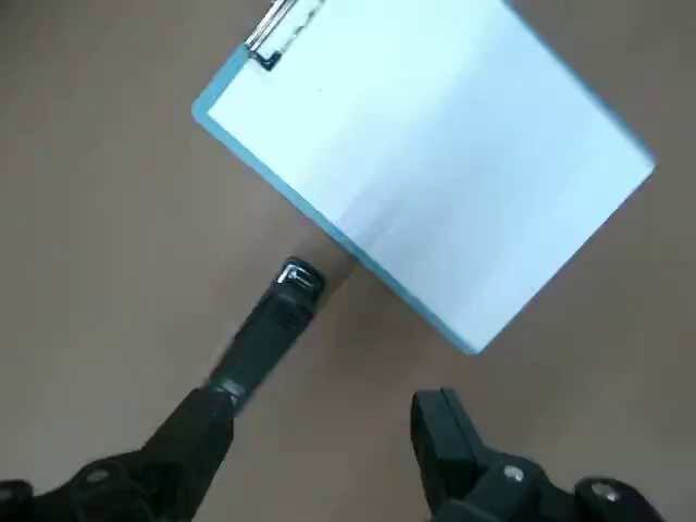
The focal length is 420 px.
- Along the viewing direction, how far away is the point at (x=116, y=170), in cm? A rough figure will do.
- It's about 33 cm away.
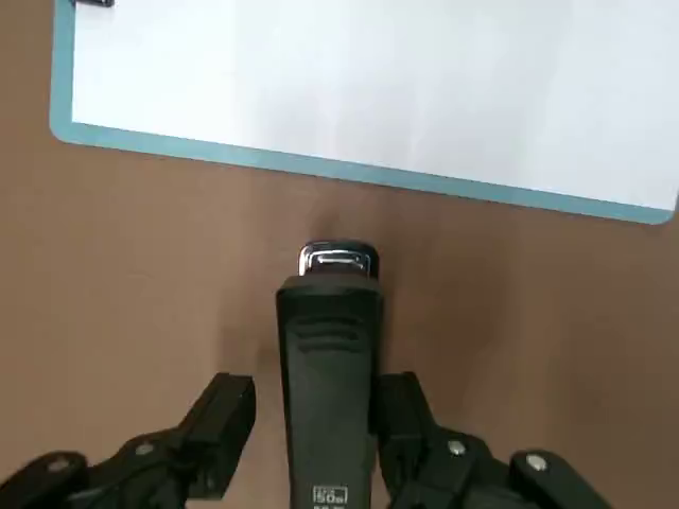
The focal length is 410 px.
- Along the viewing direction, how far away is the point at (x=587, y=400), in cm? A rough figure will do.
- It's about 21 cm away.
